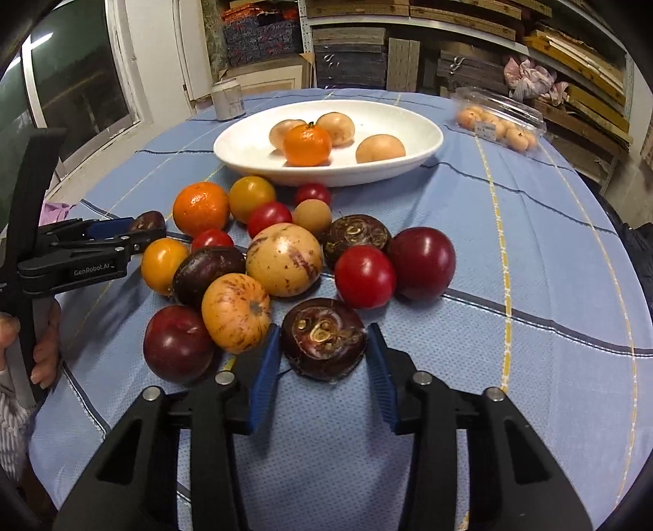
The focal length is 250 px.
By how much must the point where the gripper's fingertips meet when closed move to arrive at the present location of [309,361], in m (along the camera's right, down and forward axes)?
(-0.007, 0.004, -0.025)

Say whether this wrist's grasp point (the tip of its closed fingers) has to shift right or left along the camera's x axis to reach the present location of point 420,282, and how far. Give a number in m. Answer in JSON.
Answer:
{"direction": "right", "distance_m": 0.049}

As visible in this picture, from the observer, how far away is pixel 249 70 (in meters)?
1.11

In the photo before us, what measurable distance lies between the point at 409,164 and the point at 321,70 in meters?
1.36

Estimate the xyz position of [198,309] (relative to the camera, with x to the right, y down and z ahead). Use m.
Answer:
(-0.066, 0.021, 0.121)

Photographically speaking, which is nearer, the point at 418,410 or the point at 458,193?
the point at 418,410

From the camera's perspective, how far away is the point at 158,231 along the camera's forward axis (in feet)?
0.58

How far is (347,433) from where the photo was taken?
9.7cm

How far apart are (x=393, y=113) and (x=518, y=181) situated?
193mm

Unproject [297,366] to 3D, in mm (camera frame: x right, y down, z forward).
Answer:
(-11, 45, 109)

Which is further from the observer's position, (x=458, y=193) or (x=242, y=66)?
(x=242, y=66)

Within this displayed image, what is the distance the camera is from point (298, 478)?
8.4 centimetres

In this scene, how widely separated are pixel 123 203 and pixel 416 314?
0.38 m

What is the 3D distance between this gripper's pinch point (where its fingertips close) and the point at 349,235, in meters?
0.06

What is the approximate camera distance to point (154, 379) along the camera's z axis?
116mm

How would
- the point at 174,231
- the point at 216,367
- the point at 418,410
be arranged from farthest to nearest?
the point at 174,231 → the point at 216,367 → the point at 418,410

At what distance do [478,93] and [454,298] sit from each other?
425mm

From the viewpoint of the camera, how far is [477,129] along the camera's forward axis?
0.31 metres

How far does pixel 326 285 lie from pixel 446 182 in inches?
6.44

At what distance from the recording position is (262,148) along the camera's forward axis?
0.28 metres

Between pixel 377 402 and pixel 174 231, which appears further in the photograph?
pixel 174 231

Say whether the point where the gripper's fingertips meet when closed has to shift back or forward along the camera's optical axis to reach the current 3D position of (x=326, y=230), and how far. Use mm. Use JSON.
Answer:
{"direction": "forward", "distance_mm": 33}

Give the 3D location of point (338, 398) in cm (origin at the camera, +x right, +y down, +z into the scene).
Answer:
(0.8, 6.2, 10.9)

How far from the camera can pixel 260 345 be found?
9.8 cm

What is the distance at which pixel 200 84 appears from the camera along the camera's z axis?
3.684 feet

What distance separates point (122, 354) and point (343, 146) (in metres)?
0.29

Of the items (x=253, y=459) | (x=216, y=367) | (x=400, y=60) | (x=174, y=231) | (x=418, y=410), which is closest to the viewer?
(x=418, y=410)
